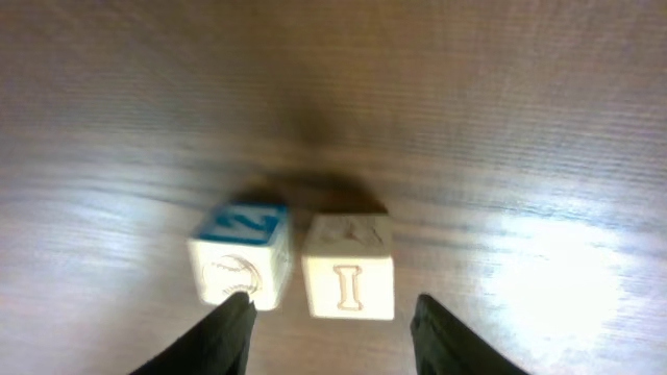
Prompt: Trimming the picture from its right side, which would disappear sooner: the blue-topped block at column 244, row 223 or the cube at column 346, row 258?
Response: the cube

Prompt: Seen from the camera, does reaching the blue-topped block at column 244, row 223 from its left put the hand between the cube at column 346, row 258 and the blue-topped block at column 244, row 223?
Response: no

